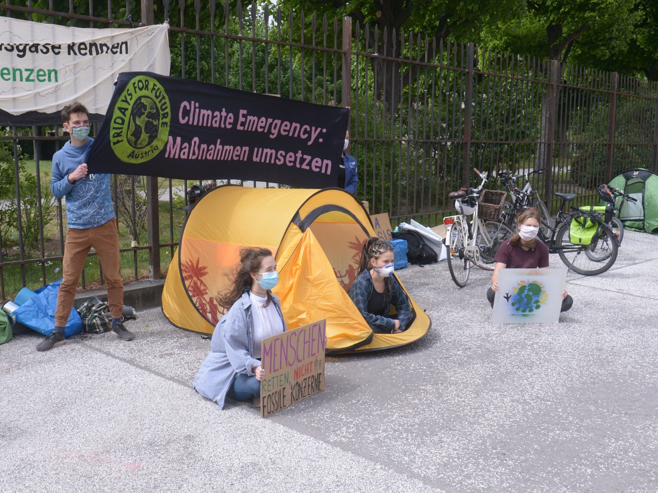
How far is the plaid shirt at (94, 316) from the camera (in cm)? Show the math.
Opposite edges: (94, 296), (94, 332)
Actual span ~ 30.9 cm
Span in the image = 332 - 296 = 36 px
Focal length ~ 690 px
Depth = focal length * actual span / span in the image = 690 * 30.9 / 36 = 592.2 cm
